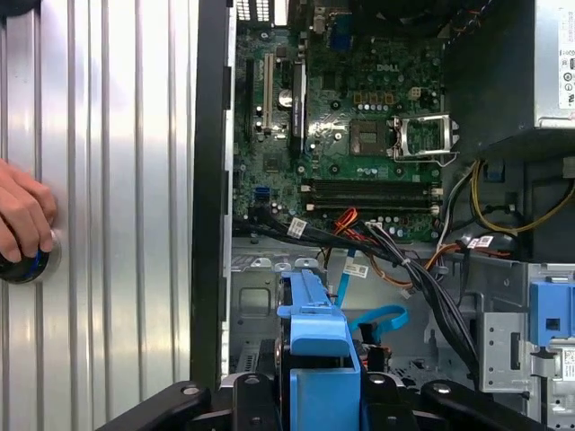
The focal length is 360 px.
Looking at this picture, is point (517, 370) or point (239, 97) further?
point (239, 97)

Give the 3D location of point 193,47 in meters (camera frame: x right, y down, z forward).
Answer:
(-0.111, -0.208, 0.427)

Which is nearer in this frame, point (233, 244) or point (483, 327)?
point (483, 327)

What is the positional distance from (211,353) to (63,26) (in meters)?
0.42

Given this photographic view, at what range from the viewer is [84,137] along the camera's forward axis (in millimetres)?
417

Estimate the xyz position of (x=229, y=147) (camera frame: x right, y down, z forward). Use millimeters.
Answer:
(-40, -51, 256)

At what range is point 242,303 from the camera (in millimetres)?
417

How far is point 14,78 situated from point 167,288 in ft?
1.02

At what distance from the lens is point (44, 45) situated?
42.0 cm

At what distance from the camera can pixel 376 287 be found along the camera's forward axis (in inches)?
16.70

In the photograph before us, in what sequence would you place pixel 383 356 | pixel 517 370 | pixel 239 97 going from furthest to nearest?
1. pixel 239 97
2. pixel 517 370
3. pixel 383 356

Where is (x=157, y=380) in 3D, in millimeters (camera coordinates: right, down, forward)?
(-150, 190, 417)

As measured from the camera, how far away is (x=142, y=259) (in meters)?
0.42

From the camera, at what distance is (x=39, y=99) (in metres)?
0.42

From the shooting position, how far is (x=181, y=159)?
1.385 feet

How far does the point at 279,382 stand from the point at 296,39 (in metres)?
0.39

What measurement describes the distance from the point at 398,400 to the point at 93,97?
1.487ft

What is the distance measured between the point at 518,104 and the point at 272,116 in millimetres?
238

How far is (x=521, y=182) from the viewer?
0.42 meters

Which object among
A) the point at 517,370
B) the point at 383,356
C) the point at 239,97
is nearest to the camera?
the point at 383,356

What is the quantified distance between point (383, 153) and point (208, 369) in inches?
11.54

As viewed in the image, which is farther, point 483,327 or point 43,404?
point 43,404

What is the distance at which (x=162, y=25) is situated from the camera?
16.73 inches
